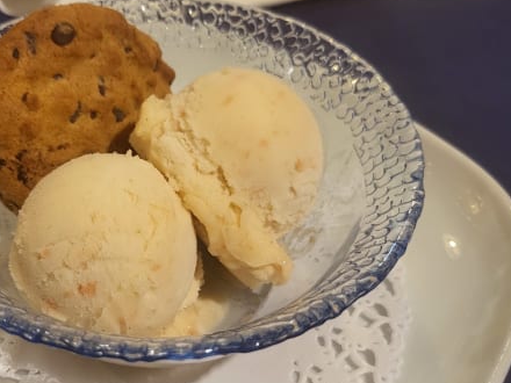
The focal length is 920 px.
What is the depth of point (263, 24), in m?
0.330
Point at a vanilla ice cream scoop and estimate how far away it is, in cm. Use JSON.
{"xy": [237, 165], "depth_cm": 26.5}
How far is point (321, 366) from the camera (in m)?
0.270
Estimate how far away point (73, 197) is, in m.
0.251
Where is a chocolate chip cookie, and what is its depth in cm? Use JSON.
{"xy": [60, 92], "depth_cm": 27.0}
